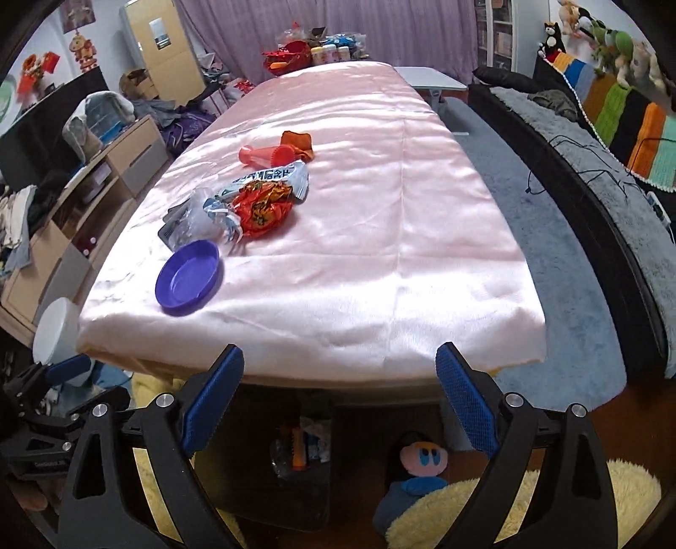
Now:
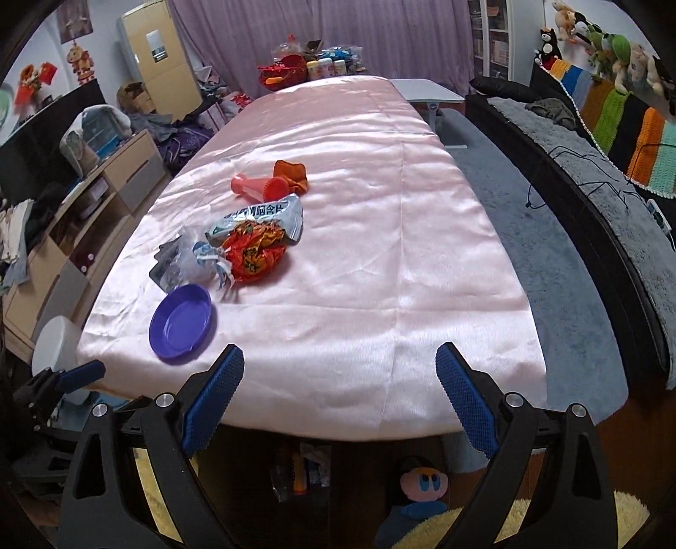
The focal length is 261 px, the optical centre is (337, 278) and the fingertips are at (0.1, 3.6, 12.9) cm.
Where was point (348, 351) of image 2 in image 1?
[351, 292]
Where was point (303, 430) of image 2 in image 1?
[306, 373]
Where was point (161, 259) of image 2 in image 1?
[169, 221]
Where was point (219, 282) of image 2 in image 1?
[227, 238]
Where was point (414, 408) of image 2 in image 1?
[416, 345]
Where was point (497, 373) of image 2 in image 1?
[496, 316]
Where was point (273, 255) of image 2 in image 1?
[280, 209]
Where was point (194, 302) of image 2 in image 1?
[202, 257]
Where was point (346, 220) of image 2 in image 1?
[349, 182]
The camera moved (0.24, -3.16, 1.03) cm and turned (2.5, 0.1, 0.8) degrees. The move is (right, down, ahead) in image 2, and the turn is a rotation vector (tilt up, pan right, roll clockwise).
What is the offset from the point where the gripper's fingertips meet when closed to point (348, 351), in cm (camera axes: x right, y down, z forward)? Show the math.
Match in image 1: (351, 292)
Lens distortion: small
With the camera's turn undone = (351, 292) rotated by (-2.5, -0.1, -0.8) degrees = (351, 303)
Shift in y = 303 - 351 = -48 px
Pixels from centre = 303 - 278 = 25 px
Depth = (focal length · move down - pixels from centre · move ahead) / shift = (261 · (-3.16) - 25 · 1.03) / (-48) = (-824.76 - 25.75) / (-48) = -850.51 / (-48) = 17.7 cm
Right of the camera ≈ 0.8 cm
Down from the camera ≈ 5.2 cm
Offset = (right, down, depth) - fingertips = (0.8, 5.2, 17.7) - (0.1, 3.6, 12.9) = (0.7, 1.6, 4.8) cm
Between the fingers? no
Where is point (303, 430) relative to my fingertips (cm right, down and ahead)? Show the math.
Match in image 1: (306, 373)
Lens distortion: too large to triangulate
Depth by eye ≈ 15.4 cm
Right of the camera ≈ -2.2 cm
Down from the camera ≈ 10.3 cm
Offset = (right, down, depth) - fingertips = (-2.2, 10.3, 15.4) - (0.1, 3.6, 12.9) = (-2.3, 6.7, 2.5) cm
Between the fingers? no
